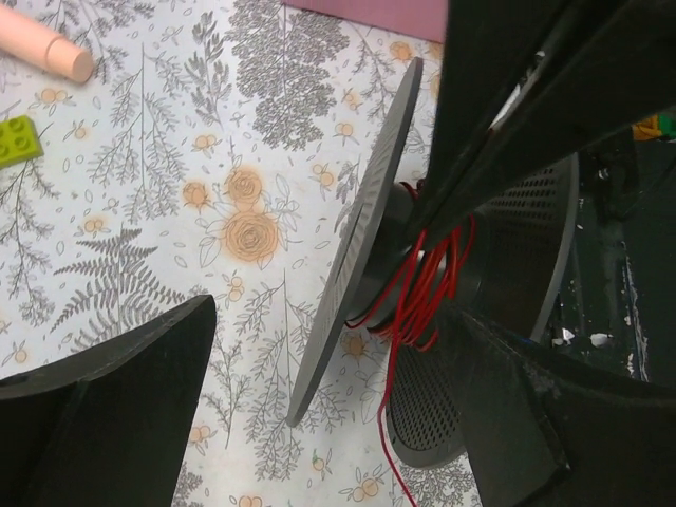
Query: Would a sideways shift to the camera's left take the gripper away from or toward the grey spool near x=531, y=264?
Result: Away from
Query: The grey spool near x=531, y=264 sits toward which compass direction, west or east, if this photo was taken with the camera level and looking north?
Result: East
